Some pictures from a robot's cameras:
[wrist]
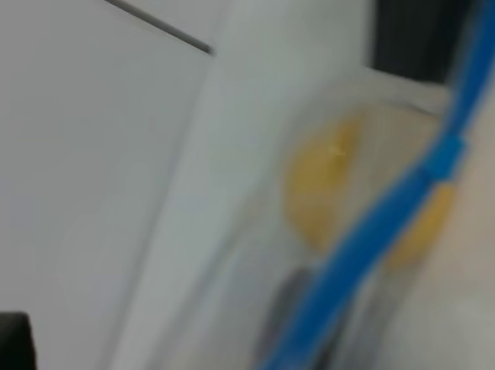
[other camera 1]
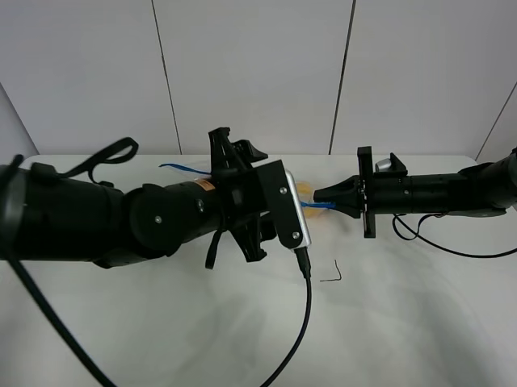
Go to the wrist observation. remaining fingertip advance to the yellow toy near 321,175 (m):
0.32
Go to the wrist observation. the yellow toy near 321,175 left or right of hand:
right
